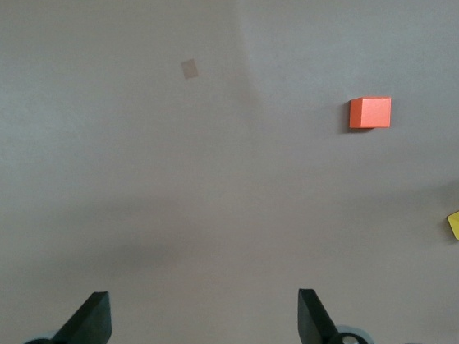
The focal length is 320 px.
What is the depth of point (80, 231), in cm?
58.2
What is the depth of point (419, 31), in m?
0.536
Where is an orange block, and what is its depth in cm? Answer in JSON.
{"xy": [369, 111], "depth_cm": 51.4}
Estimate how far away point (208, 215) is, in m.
0.581
